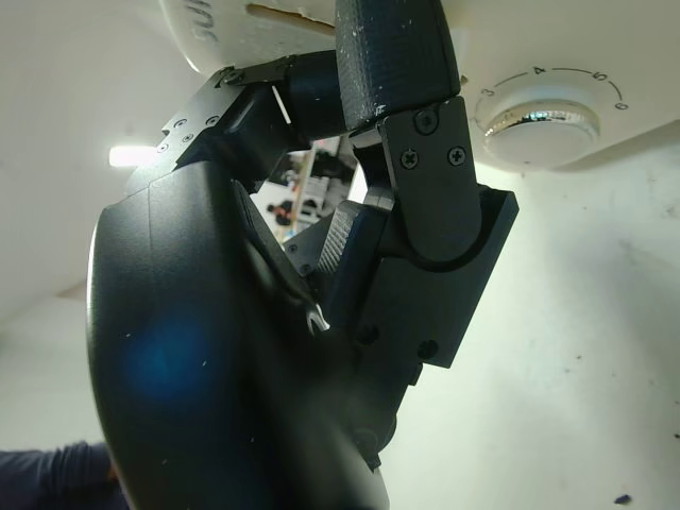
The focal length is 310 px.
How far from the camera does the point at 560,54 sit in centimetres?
7.5

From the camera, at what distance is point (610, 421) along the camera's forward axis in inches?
4.09

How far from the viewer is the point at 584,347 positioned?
118mm

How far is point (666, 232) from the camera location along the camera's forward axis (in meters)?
0.099

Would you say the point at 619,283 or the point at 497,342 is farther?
the point at 497,342

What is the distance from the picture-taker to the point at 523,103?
8.6 centimetres

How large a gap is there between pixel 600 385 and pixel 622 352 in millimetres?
14

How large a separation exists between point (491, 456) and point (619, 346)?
0.268 feet

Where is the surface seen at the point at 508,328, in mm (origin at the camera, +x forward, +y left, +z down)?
(154, -87, 40)

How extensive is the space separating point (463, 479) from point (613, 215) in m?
0.146

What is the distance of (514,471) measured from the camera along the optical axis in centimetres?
13.5

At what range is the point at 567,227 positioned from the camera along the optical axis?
13.4cm

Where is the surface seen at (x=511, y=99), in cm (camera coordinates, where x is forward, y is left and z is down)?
(8.9, -5.1, -4.1)

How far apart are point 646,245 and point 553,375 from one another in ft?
0.197

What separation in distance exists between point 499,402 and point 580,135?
0.125m

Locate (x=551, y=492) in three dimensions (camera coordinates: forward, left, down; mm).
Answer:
(117, -84, 94)

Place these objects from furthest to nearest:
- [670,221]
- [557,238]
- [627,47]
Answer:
[557,238] → [670,221] → [627,47]

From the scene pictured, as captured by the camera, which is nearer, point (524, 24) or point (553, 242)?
point (524, 24)

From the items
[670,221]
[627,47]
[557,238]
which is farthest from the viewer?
[557,238]

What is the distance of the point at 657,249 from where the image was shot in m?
0.101

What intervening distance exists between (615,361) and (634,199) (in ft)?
0.188

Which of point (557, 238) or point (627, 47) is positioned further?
point (557, 238)

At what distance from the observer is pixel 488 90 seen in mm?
91
